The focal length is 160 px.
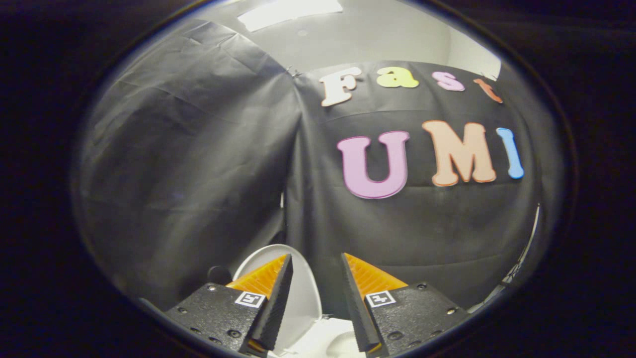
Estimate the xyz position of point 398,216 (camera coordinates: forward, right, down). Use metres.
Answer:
(0.527, 0.276, 0.143)

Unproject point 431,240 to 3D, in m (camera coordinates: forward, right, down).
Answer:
(0.448, 0.400, 0.247)

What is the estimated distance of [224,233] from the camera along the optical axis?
1.280 feet

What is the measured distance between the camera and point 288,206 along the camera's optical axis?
62.0 centimetres

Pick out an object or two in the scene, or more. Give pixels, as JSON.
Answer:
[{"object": "small square printed marker", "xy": [249, 298]}, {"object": "toilet", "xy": [330, 340]}, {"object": "narrow pale strip", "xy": [527, 248]}, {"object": "bright rectangular light panel", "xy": [288, 10]}]

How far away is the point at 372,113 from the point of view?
0.68 meters

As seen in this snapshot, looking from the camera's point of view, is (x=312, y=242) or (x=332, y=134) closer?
(x=312, y=242)

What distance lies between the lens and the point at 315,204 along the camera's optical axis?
0.66 metres

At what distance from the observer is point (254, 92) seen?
26.75 inches

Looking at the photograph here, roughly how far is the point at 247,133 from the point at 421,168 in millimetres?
713

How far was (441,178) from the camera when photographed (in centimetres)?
49.1

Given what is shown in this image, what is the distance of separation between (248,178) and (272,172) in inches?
4.54

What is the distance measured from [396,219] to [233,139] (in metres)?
0.70

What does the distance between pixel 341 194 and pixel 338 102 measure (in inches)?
23.00

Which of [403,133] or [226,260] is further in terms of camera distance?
[403,133]

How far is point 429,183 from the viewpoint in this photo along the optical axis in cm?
51.0

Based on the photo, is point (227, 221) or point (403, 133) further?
point (403, 133)

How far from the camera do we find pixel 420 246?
0.46m
